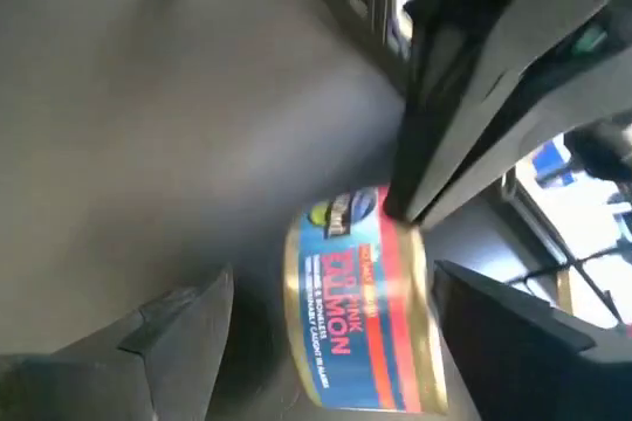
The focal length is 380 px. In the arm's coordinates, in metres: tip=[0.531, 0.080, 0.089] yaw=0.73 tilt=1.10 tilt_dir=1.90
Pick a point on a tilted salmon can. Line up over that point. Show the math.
Tilted salmon can: at (370, 306)
Where the gripper would land: (337, 277)
Offset right in the picture ≈ 0.006 m
Offset up in the picture ≈ -0.010 m
Picture right, in the arm's axes = (cos(yaw), sin(yaw)) = (cos(0.73), sin(0.73)) = (0.745, 0.667)
Picture up, in the arm's axes = (-sin(yaw), cos(yaw)) = (-0.667, 0.745)
Move = offset right * picture right + offset up * picture up = 0.006 * (0.745, 0.667) + (-0.010) * (-0.667, 0.745) = (0.011, -0.003) m
Goal = tip + move = (0.531, 0.080) + (0.011, -0.003) = (0.542, 0.077) m
Distance to move = sqrt(0.011^2 + (-0.003)^2) = 0.011 m
Lined up already (within 0.02 m)? 0.011 < 0.02, so yes
